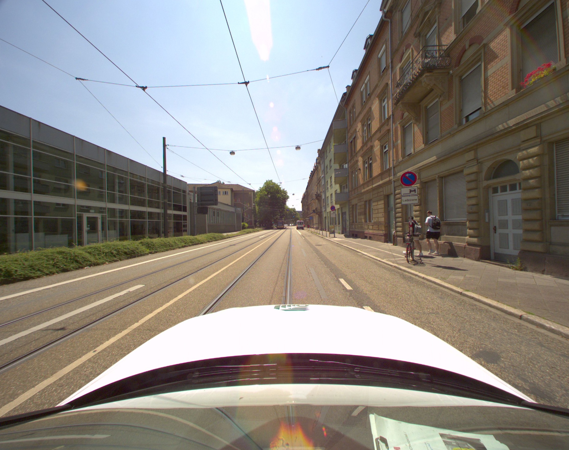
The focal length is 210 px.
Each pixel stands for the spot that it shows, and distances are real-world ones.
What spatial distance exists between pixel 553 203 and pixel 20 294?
526 inches

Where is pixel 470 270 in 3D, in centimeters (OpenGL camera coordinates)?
(541, -138, -632)

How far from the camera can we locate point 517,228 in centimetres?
647

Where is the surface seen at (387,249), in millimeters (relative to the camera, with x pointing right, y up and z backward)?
(5421, -1390, -11708)

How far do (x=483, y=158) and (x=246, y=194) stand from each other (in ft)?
245

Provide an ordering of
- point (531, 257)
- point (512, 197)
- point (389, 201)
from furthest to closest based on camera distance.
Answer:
1. point (389, 201)
2. point (512, 197)
3. point (531, 257)

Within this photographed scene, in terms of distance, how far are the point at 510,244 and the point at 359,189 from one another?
1404cm

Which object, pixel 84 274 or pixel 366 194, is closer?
pixel 84 274

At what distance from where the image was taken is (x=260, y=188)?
73.3 metres

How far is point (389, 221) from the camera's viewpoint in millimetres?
14878

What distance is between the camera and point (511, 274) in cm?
572

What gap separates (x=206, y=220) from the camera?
3357 centimetres

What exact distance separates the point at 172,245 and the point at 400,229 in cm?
1497

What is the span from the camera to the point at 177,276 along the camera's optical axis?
6439 mm

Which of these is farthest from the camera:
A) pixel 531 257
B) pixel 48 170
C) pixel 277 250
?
pixel 48 170

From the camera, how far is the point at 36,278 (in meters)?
6.75

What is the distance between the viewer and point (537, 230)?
5709 millimetres

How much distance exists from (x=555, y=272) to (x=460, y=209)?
379cm

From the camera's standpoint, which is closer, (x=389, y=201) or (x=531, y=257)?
(x=531, y=257)

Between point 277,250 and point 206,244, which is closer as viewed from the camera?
point 277,250

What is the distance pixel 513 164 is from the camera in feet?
21.0

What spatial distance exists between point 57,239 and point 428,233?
2045cm

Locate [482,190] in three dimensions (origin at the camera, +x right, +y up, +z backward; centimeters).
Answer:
(678, 113, -743)
